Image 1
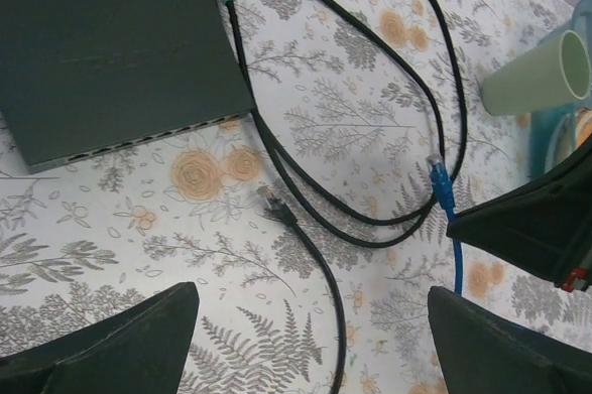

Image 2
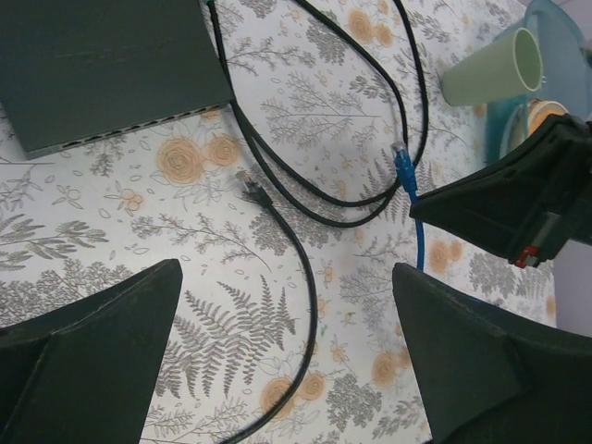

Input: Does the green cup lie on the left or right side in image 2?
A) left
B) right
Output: B)
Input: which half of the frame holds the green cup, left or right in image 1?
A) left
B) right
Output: B)
